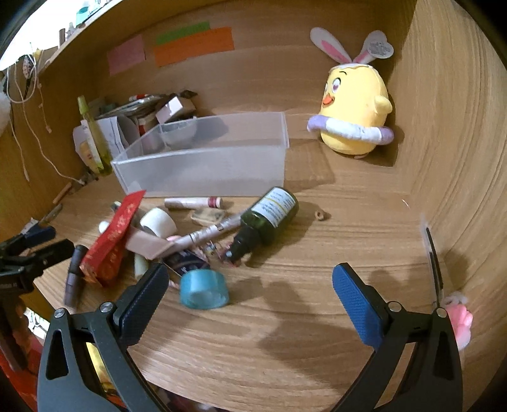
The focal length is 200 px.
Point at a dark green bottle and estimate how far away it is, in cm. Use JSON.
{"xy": [275, 209], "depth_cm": 18.5}
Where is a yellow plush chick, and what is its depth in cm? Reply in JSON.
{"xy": [356, 106], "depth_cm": 24.1}
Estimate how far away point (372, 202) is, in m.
0.232
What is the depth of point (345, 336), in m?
0.120
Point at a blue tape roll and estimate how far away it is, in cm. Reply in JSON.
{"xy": [203, 288], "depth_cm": 13.4}
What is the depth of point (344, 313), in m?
0.135
